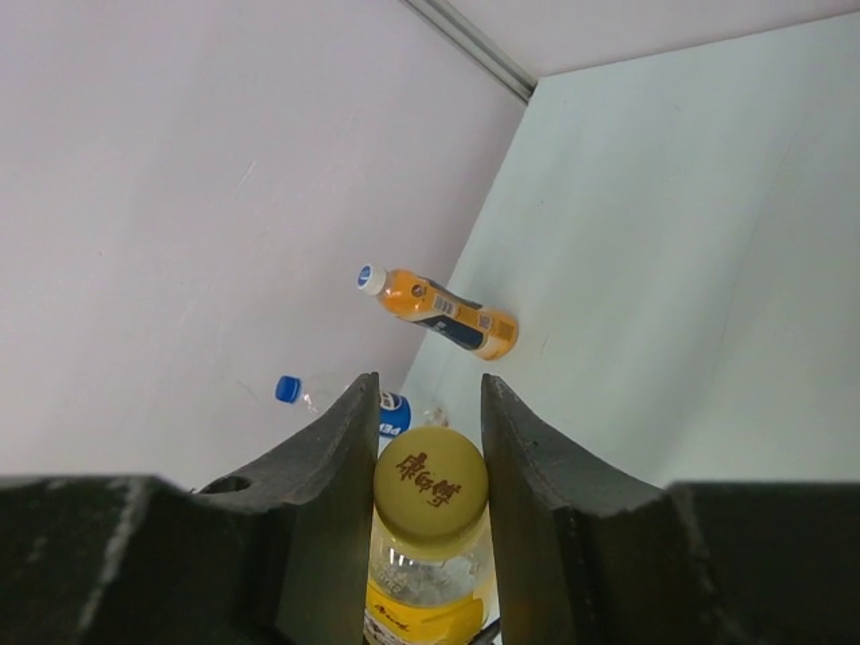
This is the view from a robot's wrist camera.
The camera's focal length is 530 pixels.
> Sorting by position in the frame with the lowest in the image listed first, which of the white cap at (371, 278) or the yellow cap at (432, 484) comes first?
the yellow cap
> If the rule is 'grab the yellow cap at (432, 484) unless it is closer to the camera than the white cap at (371, 278)', should the yellow cap at (432, 484) be grabbed?
no
> If the true camera distance of the yellow cap at (432, 484) were mistakenly recorded as the distance of the white cap at (371, 278), would the recorded value for the white cap at (371, 278) be too low or too high?
too low
